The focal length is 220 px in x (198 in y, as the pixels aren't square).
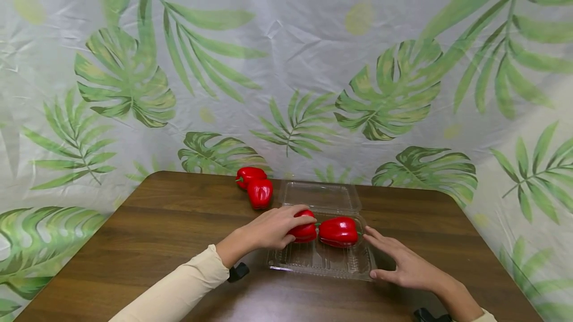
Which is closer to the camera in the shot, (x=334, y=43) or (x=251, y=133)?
(x=334, y=43)

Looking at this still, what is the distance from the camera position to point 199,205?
632 millimetres

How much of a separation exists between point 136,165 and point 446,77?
0.851 meters

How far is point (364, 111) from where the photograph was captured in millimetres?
527

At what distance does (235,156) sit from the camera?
67.5cm

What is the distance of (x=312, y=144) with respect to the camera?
616 mm

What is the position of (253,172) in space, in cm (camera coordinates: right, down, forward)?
(-9.0, 3.5, 67.3)

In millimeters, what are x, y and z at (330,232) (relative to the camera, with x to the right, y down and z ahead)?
(114, 185, 512)

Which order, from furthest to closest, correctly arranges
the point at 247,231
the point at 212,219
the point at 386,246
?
the point at 212,219
the point at 386,246
the point at 247,231

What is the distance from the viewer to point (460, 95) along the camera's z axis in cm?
47.3

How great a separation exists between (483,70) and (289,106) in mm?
402

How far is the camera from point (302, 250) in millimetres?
524

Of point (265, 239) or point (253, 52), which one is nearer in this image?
point (265, 239)

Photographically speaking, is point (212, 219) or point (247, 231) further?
point (212, 219)

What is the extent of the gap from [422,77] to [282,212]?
43.6 cm

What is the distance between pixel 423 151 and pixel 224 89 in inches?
21.79

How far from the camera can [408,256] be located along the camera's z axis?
0.402 metres

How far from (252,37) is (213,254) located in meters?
0.454

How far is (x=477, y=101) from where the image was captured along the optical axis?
0.481m

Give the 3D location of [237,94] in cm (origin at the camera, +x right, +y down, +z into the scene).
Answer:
(-10.8, -18.3, 52.1)

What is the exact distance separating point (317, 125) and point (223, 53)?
11.21 inches

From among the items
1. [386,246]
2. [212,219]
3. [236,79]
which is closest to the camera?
[386,246]

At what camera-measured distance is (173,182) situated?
2.328 feet
